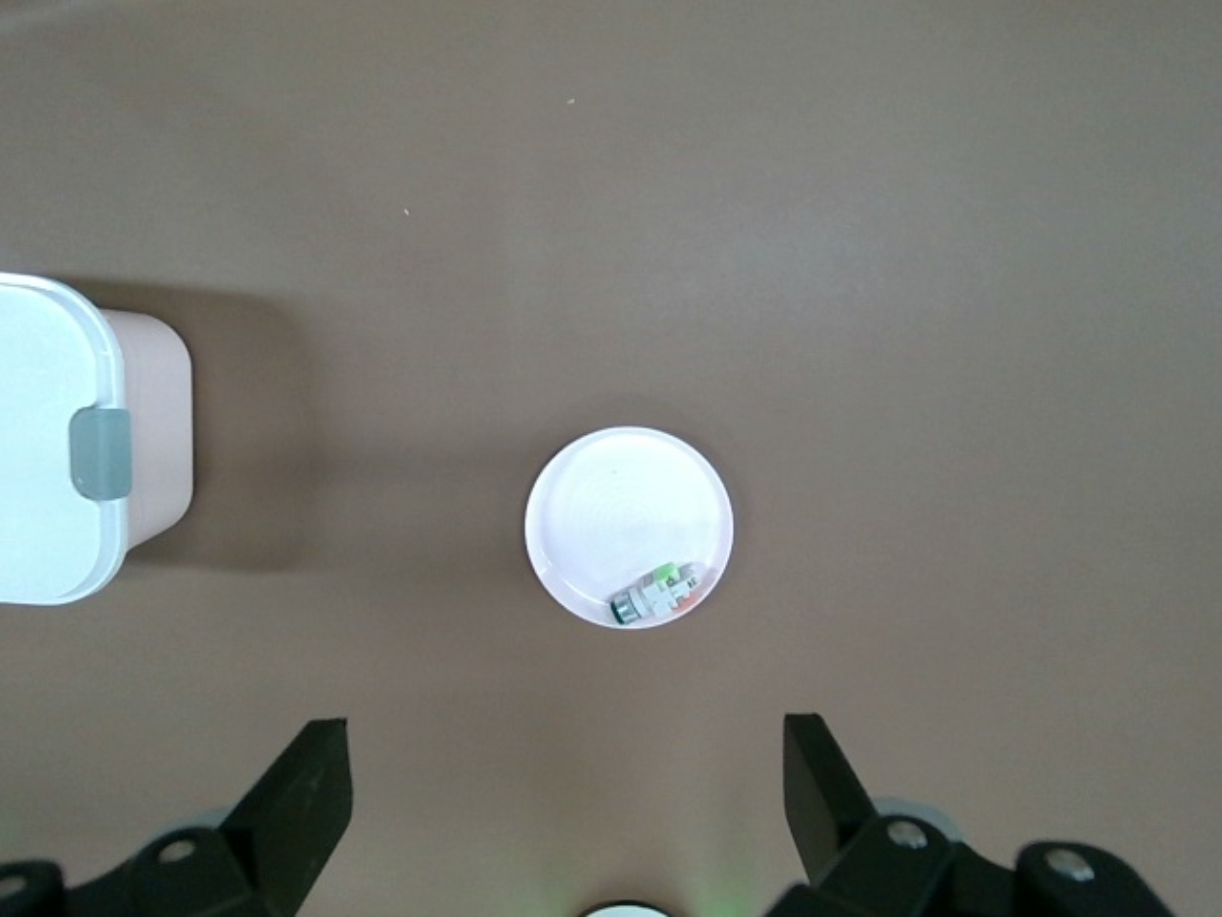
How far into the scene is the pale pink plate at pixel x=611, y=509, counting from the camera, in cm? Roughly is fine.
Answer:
67 cm.
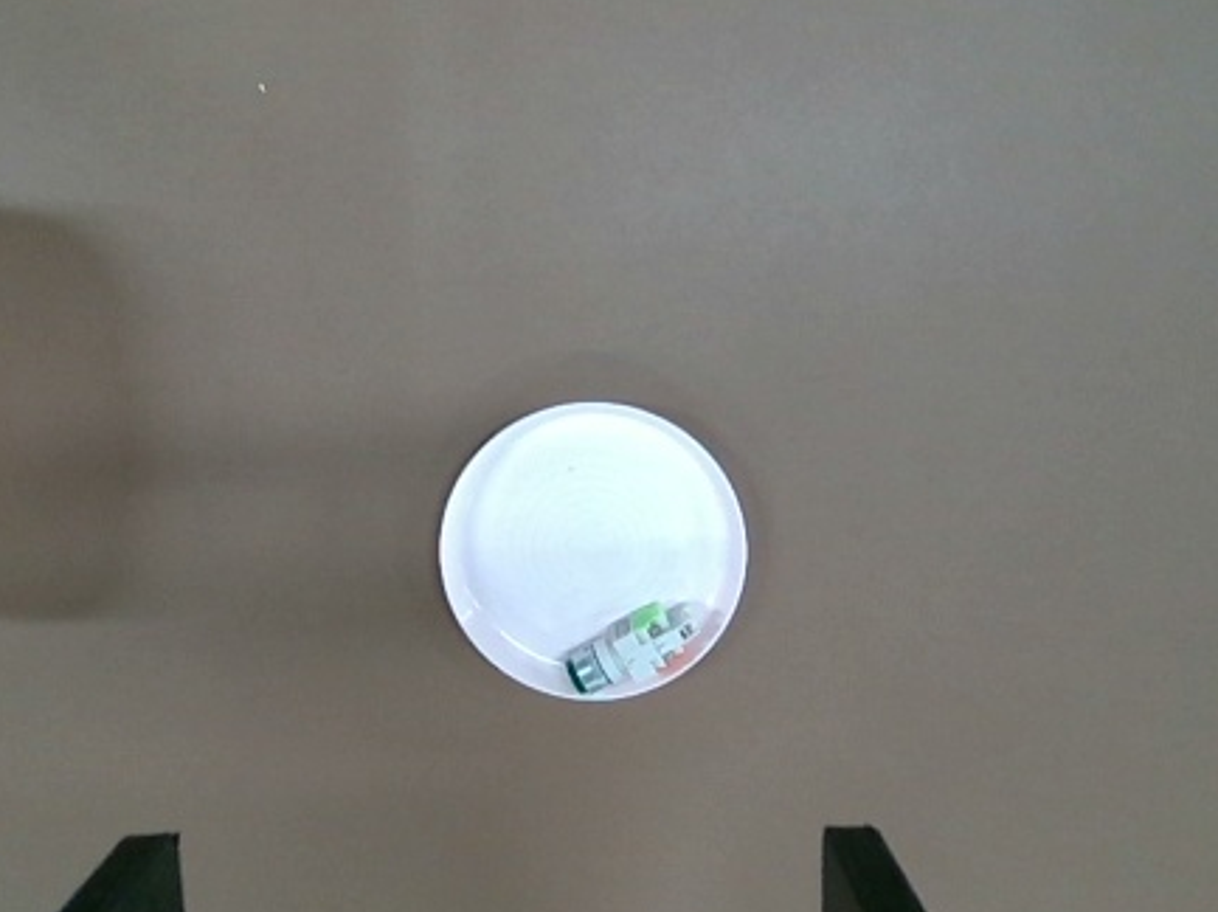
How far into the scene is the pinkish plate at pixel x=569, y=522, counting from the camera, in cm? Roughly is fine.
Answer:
67 cm.
